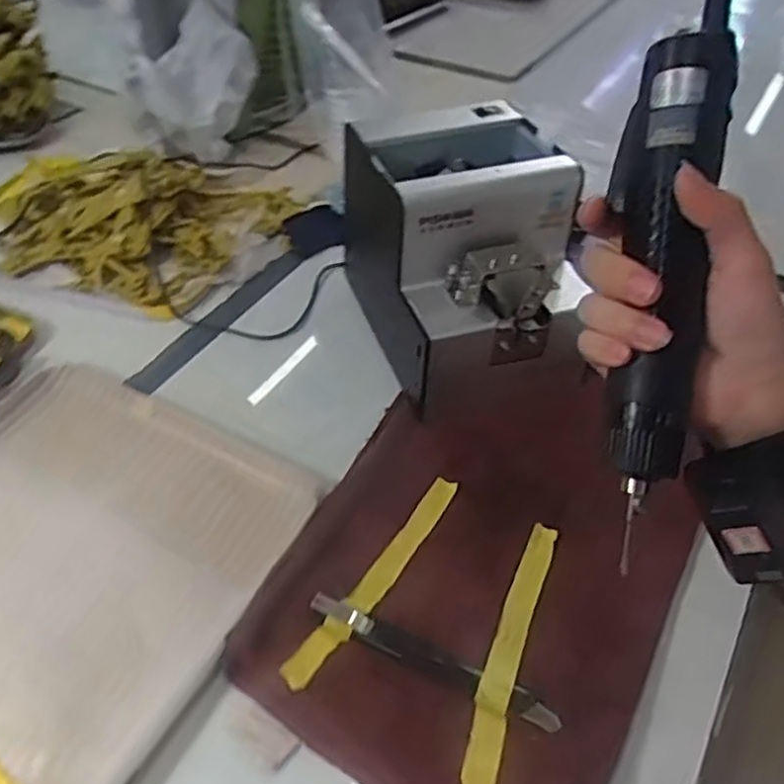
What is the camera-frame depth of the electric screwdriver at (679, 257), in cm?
32.3
